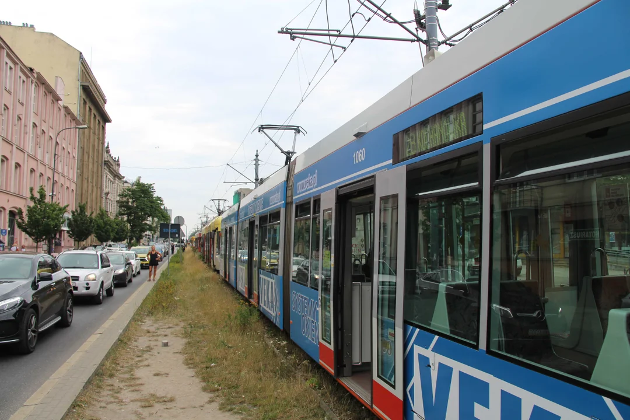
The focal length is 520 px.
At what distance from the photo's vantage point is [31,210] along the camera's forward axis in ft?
101

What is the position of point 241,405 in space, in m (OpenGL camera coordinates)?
(-0.84, -2.23, -5.89)

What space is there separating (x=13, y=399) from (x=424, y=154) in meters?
5.56

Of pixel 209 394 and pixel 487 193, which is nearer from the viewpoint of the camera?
pixel 487 193

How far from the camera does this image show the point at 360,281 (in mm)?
6004

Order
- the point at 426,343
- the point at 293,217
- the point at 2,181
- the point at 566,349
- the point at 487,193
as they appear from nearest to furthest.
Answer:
the point at 566,349
the point at 487,193
the point at 426,343
the point at 293,217
the point at 2,181

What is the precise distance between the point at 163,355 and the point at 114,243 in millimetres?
54195

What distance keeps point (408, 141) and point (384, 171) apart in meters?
0.45

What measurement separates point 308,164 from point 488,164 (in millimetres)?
4631

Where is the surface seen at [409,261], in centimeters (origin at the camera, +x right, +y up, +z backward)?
(73, -40, -399)

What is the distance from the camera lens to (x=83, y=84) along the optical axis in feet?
191

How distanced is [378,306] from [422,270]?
2.71ft

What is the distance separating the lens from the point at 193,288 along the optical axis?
19875 mm

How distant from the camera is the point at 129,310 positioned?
13.2m

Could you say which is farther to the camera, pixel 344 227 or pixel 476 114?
pixel 344 227

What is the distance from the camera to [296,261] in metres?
7.77

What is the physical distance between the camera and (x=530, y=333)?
274cm

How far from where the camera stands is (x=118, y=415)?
5512 mm

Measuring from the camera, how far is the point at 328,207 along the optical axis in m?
6.15

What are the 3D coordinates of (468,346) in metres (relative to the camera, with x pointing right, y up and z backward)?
(0.94, -0.83, -3.15)

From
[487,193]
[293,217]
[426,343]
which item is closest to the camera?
[487,193]

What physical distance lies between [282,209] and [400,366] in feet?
17.6
